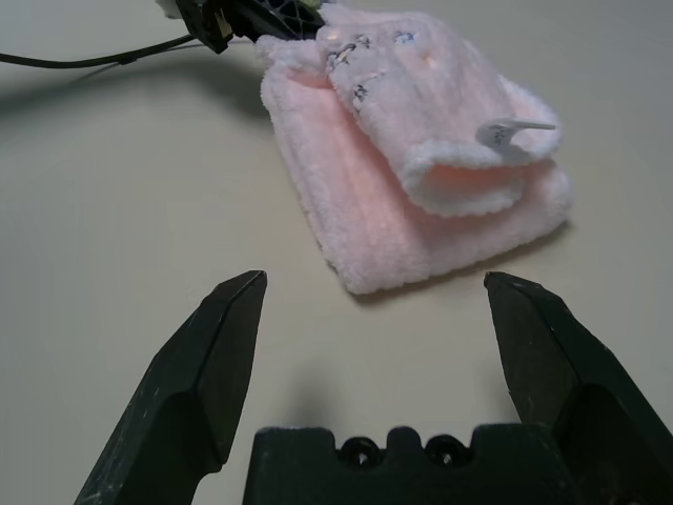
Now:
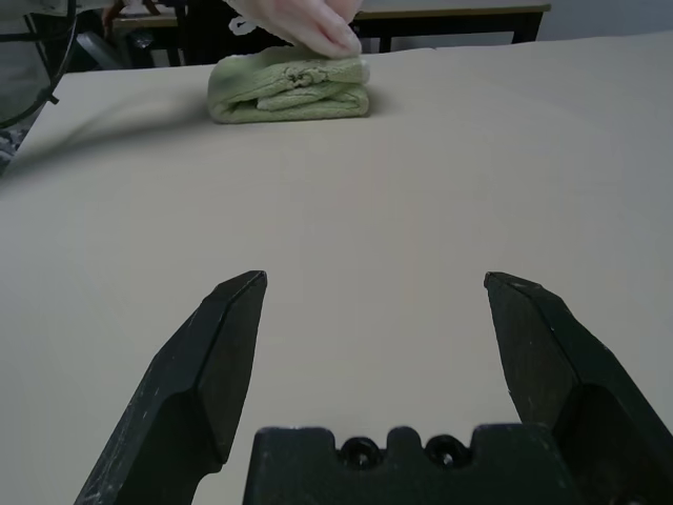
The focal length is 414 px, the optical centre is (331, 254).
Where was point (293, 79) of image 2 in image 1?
out of view
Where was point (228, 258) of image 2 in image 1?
[201, 127]
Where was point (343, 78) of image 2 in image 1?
out of view
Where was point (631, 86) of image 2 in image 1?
out of view
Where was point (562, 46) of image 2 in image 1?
out of view
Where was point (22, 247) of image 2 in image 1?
out of view
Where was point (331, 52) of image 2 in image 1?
out of view
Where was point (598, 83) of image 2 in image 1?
out of view
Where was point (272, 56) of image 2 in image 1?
out of view
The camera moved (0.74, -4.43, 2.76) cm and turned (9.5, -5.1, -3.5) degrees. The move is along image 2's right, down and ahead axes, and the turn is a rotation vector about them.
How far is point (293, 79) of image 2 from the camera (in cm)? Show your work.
Match in image 1: out of view, so can't triangulate
Depth by eye ≈ 44.6 cm
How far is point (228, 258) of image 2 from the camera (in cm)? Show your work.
Match in image 1: (201, 127)
Lens distortion: small
With the camera's turn undone = (201, 127) rotated by (-9.5, 5.1, 3.5) degrees = (250, 195)
Disparity in y = 195 - 258 = -63 px
Pixels from centre = 195 - 254 = -59 px
Depth = (focal length * move down - pixels from centre * move ahead) / disparity = (414 * (-4.43) - (-59) * 2.76) / (-63) = (-1834.02 - (-162.84)) / (-63) = -1671.18 / (-63) = 26.5 cm
